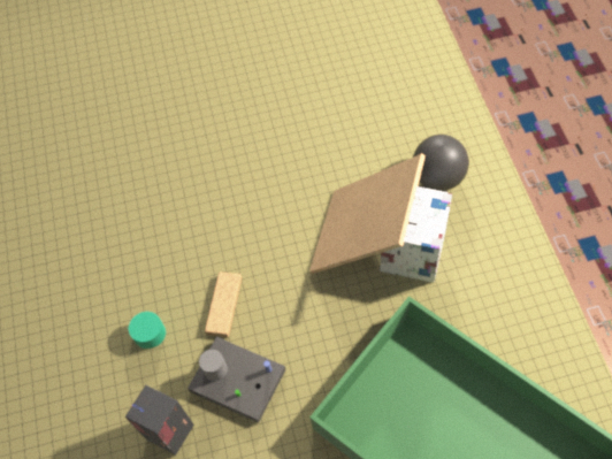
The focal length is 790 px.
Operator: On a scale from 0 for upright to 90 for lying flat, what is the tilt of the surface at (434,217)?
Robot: Around 90°
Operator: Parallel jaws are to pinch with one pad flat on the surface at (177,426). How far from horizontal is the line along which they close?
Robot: Around 0°
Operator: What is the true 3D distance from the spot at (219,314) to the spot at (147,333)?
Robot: Around 8 cm
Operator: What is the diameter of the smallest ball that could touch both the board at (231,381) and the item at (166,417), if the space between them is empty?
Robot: Around 3 cm
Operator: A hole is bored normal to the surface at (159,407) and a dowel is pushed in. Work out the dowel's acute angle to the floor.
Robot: Around 90°
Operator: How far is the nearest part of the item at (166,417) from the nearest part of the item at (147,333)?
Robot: Around 7 cm
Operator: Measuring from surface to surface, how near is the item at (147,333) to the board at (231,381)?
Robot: Around 5 cm
